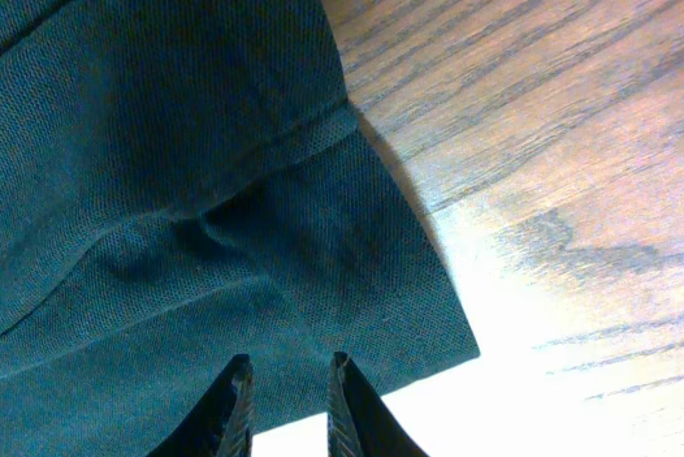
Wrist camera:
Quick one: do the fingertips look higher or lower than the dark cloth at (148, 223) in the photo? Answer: Lower.
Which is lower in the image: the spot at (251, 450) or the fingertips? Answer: The spot at (251, 450).
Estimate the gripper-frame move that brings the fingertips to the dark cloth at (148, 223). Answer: 3.9 centimeters left, 2.5 centimeters up, 3.5 centimeters forward.
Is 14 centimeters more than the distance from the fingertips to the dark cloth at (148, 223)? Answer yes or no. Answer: Yes.
